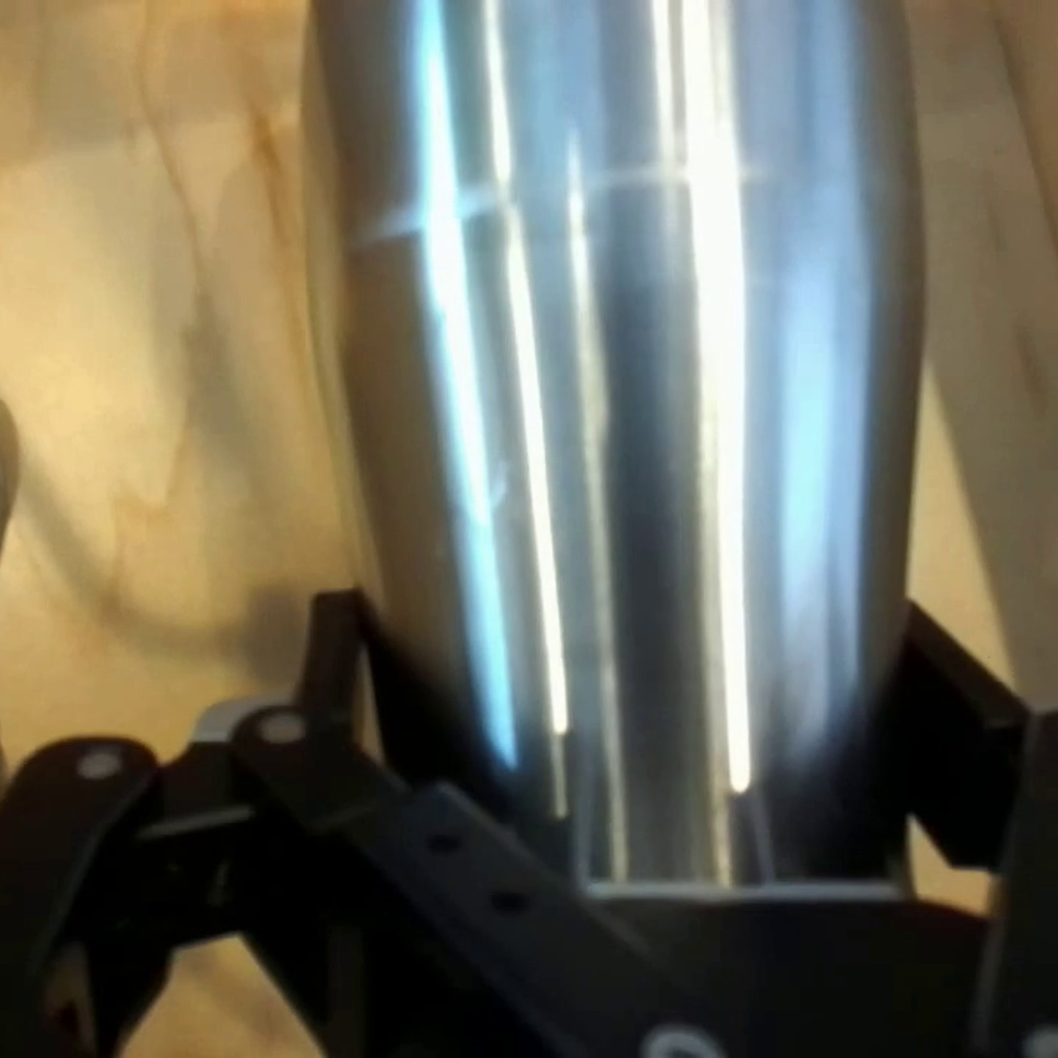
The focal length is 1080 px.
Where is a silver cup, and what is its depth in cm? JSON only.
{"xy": [617, 203], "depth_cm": 12.1}
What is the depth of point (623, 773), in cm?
13.2
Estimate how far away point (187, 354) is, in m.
0.191
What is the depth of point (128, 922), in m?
0.112
